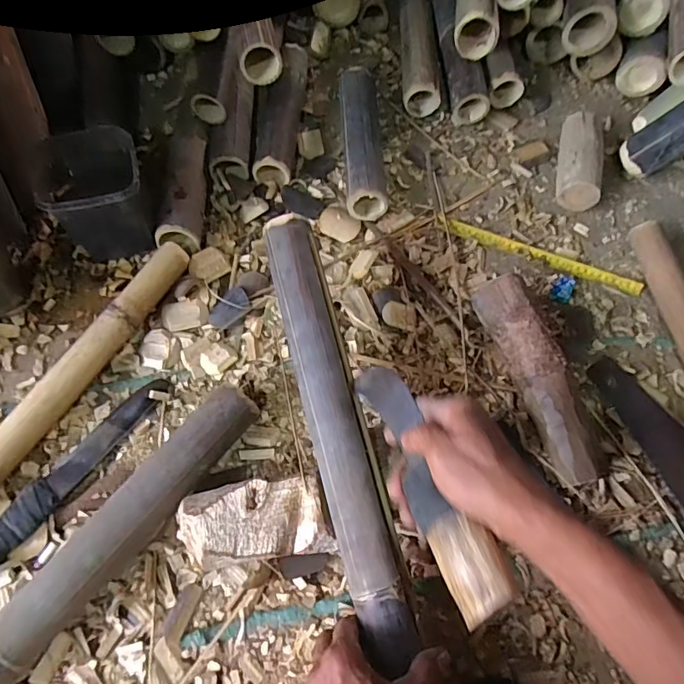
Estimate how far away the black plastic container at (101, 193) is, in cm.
61.2
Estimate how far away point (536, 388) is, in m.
0.548
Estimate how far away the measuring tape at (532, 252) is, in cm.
69.7
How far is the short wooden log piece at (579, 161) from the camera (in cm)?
74.1
